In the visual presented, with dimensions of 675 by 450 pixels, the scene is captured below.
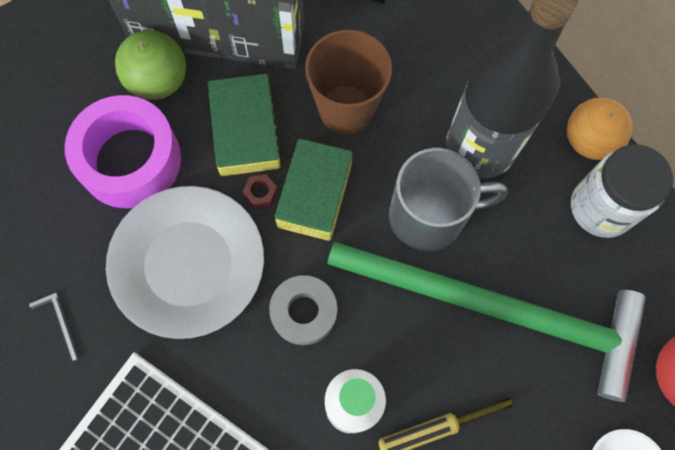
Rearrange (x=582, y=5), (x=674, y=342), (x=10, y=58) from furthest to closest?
(x=582, y=5) → (x=10, y=58) → (x=674, y=342)

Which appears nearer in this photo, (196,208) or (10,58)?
(196,208)

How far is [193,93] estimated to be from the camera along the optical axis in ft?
2.662

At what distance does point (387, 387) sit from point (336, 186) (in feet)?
0.703

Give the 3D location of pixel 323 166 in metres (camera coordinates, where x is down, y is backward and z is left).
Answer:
(-0.063, -0.747, 0.015)

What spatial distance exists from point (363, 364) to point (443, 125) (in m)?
0.286

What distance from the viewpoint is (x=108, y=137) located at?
79.1 centimetres

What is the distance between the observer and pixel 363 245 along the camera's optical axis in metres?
0.760

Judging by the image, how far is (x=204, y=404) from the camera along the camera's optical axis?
696 millimetres

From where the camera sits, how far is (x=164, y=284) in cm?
74.0

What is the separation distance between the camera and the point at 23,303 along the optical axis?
736 millimetres

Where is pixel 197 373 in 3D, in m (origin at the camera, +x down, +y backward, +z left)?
(0.151, -0.717, 0.143)

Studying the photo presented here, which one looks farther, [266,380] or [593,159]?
[593,159]

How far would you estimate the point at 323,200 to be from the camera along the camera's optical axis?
2.414ft

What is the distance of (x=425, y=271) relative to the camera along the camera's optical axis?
730 millimetres

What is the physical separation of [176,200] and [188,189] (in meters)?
0.018

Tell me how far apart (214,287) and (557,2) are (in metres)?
0.435

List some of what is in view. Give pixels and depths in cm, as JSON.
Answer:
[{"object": "sponge", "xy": [313, 189], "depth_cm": 73.9}, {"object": "hammer", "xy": [517, 312], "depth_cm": 71.5}]
